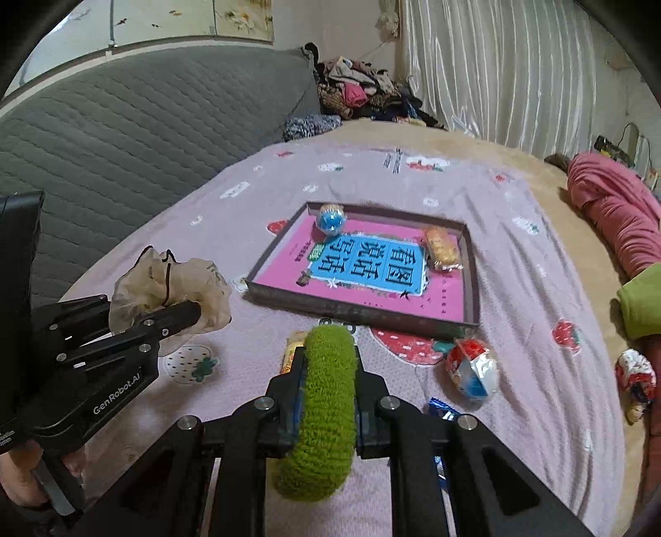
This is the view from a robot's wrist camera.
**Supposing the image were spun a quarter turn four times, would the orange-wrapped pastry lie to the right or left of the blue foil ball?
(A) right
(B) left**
A

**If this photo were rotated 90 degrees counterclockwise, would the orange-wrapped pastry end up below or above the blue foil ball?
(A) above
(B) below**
A

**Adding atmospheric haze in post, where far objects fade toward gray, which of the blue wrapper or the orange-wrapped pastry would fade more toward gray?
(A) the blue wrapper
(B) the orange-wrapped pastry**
B

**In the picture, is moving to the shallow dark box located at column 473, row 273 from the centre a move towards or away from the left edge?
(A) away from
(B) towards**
A

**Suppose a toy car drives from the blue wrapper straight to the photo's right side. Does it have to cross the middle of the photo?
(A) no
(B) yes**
A

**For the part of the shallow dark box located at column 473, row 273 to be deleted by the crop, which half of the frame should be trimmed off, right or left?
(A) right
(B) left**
A

